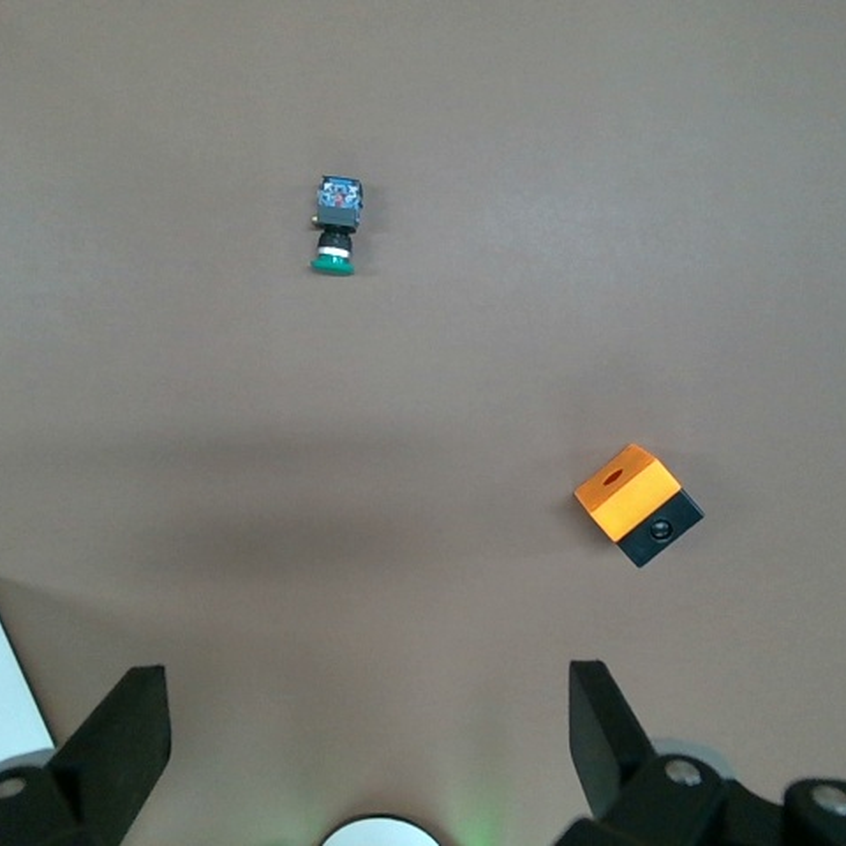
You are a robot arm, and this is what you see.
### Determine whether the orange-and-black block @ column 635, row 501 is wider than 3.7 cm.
Yes

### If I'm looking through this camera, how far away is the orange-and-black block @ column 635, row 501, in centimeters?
Roughly 56.3 cm

